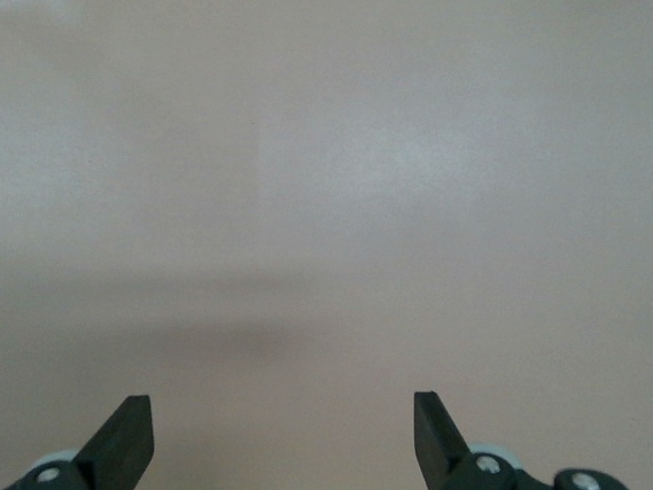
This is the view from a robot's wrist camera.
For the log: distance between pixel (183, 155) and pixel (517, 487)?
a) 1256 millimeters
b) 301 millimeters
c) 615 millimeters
c)
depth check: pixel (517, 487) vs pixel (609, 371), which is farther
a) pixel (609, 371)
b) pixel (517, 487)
a)
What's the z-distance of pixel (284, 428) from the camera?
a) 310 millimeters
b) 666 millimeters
b)
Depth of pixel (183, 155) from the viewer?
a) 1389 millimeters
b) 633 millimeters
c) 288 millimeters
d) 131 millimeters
b)
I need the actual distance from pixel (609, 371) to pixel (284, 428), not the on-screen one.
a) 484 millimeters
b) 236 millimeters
a)
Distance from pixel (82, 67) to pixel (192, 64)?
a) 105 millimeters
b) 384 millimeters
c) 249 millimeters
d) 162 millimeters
d)
